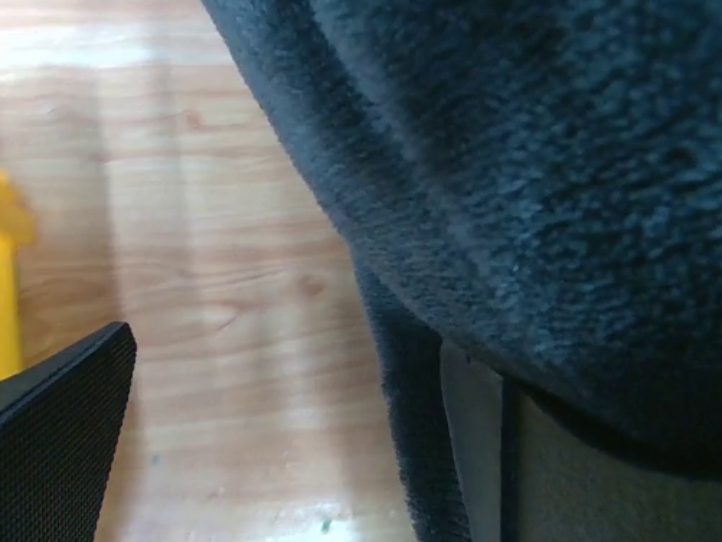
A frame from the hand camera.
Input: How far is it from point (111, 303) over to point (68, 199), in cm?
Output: 4.5 centimetres
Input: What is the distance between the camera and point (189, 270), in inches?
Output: 9.3 inches
